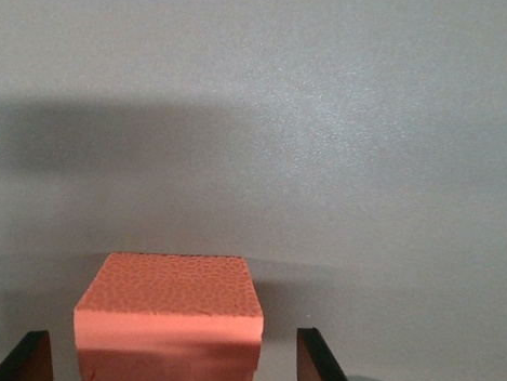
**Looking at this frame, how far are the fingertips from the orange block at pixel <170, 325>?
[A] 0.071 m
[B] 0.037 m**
B

